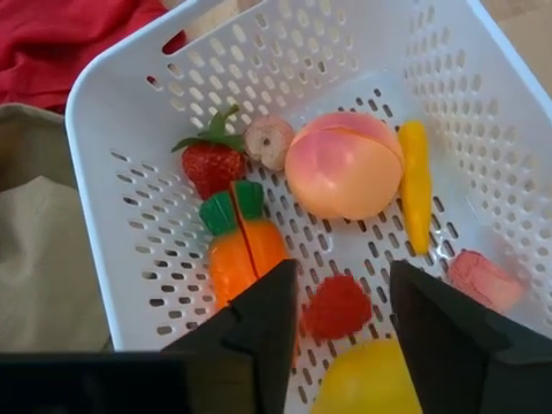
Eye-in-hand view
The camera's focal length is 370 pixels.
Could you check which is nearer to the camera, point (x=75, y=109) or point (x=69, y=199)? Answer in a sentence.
That would be point (x=75, y=109).
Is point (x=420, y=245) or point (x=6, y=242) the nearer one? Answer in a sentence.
The nearer one is point (x=420, y=245).
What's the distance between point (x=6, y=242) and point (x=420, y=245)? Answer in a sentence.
It's about 213 millimetres.
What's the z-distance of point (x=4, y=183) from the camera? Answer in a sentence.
That's 245 millimetres.
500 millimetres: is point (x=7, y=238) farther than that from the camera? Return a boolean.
false
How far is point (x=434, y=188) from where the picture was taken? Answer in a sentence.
Point (x=434, y=188) sits about 186 millimetres away.
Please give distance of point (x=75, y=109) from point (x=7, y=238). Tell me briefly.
~99 millimetres
